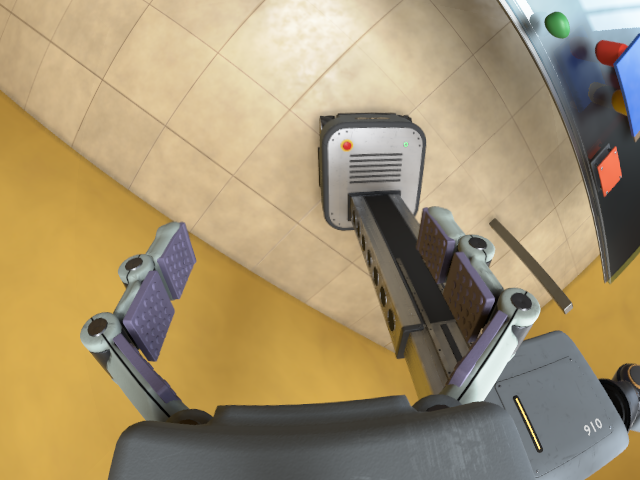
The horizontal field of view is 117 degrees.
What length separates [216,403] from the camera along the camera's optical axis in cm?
97.3

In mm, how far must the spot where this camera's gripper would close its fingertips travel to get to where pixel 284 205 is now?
1383

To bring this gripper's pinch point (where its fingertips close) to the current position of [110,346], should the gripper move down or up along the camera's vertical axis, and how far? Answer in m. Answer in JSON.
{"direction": "down", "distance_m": 0.034}

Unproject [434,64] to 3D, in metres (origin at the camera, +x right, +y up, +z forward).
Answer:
(0.508, 0.779, 1.171)

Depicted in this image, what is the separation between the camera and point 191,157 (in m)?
1.31

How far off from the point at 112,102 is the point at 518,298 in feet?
5.17

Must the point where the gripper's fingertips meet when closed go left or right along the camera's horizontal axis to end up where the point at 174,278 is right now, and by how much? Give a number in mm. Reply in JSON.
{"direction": "left", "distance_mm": 52}

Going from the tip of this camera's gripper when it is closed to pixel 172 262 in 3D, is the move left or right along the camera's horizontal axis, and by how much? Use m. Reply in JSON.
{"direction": "left", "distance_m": 0.053}

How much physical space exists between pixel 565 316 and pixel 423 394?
2.41m

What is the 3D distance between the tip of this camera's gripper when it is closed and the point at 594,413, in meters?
0.46

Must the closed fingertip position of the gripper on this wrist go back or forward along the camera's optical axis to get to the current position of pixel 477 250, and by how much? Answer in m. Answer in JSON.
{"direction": "back", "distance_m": 0.034}

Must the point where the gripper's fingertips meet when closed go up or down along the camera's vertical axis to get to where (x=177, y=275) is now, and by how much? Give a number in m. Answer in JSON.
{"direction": "down", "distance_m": 0.018}

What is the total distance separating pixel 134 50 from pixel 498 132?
5.827 feet

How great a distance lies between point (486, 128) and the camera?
135.4 centimetres

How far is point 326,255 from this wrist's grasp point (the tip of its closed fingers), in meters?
1.56

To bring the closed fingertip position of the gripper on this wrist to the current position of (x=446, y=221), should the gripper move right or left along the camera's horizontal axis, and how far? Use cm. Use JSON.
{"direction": "right", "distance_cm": 6.0}

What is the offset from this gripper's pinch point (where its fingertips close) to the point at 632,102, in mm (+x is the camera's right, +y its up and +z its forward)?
(754, 326, 282)

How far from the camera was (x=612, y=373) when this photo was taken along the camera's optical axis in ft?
4.76

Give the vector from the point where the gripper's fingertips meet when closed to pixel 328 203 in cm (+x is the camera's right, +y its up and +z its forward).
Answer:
(4.1, 14.3, 110.1)

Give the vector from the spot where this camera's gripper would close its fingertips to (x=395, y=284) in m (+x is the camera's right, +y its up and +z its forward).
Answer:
(0.202, -0.118, 0.645)
